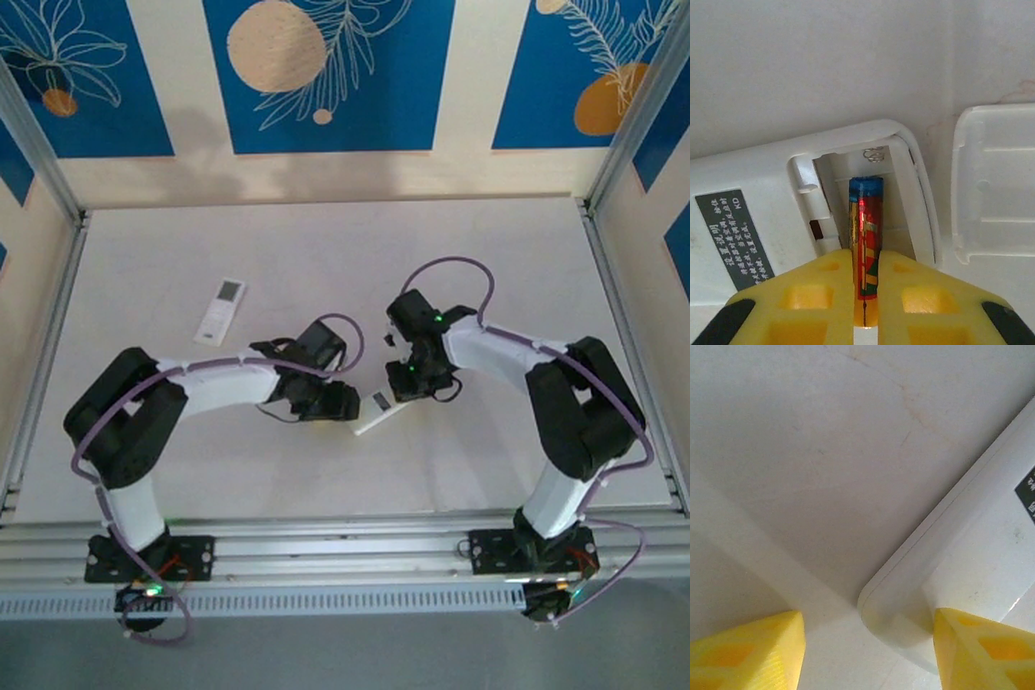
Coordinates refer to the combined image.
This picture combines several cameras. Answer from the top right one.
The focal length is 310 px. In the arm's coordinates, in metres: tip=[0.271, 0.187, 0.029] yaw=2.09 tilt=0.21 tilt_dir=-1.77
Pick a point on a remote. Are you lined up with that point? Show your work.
Remote: pixel (698, 194)
Where the gripper would land: (874, 238)
Offset right in the image ≈ -0.053 m
Offset up in the image ≈ 0.020 m
Image right, in the arm's axes = (cos(yaw), sin(yaw)) = (cos(2.09), sin(2.09)) = (-0.496, 0.868)
Image up, in the arm's axes = (-sin(yaw), cos(yaw)) = (-0.868, -0.496)
Move = offset right × image right + offset up × image up = -0.053 × (-0.496, 0.868) + 0.020 × (-0.868, -0.496) = (0.009, -0.056) m
Goal = tip + move = (0.271, 0.187) + (0.009, -0.056) = (0.280, 0.131) m
Distance to move = √(0.009² + (-0.056)²) = 0.057 m
Lined up (within 0.02 m)? 0.057 ≥ 0.02, so no
